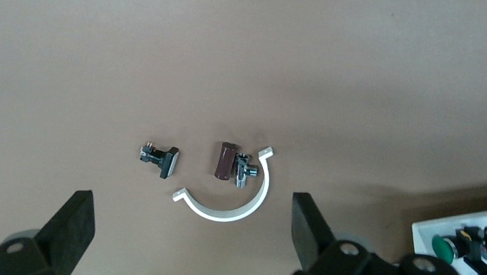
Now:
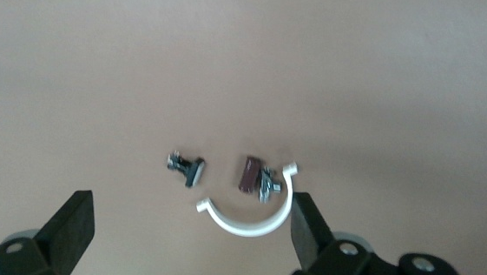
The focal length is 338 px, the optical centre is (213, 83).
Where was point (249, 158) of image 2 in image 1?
[224, 145]
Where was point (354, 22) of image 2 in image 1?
[324, 3]
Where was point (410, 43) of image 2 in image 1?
[377, 23]
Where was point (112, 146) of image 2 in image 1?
[80, 141]
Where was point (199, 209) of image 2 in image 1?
[175, 199]
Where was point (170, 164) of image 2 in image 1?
[143, 156]
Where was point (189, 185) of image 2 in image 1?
[164, 176]
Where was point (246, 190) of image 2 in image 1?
[222, 176]
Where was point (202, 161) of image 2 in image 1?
[177, 151]
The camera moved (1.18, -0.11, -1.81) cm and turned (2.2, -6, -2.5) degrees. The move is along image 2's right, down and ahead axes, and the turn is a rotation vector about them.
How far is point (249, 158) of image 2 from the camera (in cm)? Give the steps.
In image 1: (224, 145)
Lens distortion: small
With the camera's turn undone = (224, 145) rotated by (-2.2, 6, 2.5) degrees = (257, 160)
Disparity in x = 257 − 249 = 8 px, too small to triangulate
Estimated depth ≈ 60.4 cm
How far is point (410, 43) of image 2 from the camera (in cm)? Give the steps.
In image 1: (377, 23)
Lens distortion: small
With the camera's turn undone = (377, 23) rotated by (-2.2, 6, 2.5) degrees = (424, 42)
Disparity in x = 424 − 410 = 14 px
Pixels from centre = 424 − 213 = 211 px
Depth = (focal length × move right − pixels from centre × move ahead) ÷ disparity = (338 × 1.18 − 211 × (-1.81)) ÷ 14 = (398.84 − (-381.91)) ÷ 14 = 780.75 ÷ 14 = 55.8 cm
